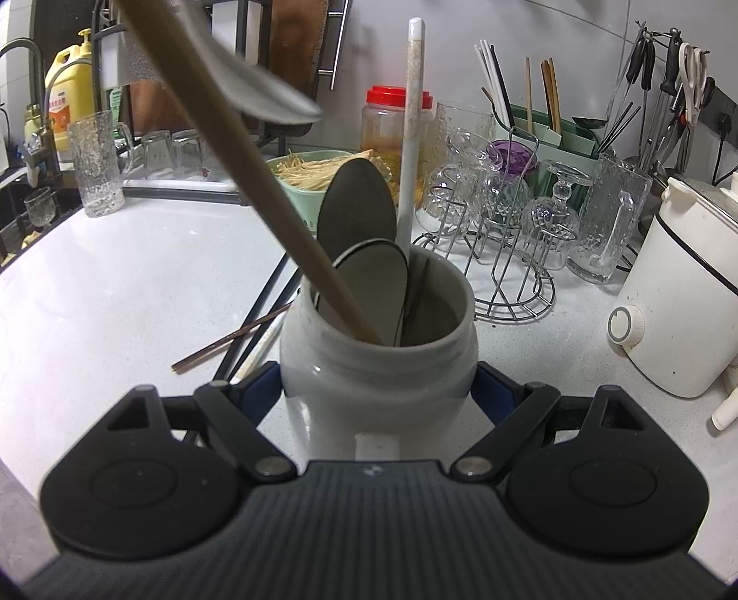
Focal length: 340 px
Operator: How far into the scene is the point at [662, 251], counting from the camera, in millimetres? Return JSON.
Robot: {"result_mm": 229}
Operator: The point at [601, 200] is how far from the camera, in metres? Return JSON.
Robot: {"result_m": 0.325}
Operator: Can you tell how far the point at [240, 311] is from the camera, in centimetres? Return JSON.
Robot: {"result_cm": 28.3}
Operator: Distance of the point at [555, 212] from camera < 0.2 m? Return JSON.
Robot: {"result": false}
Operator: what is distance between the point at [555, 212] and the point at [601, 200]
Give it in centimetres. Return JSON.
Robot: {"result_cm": 7.5}
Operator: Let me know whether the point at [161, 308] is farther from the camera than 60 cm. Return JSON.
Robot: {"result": false}
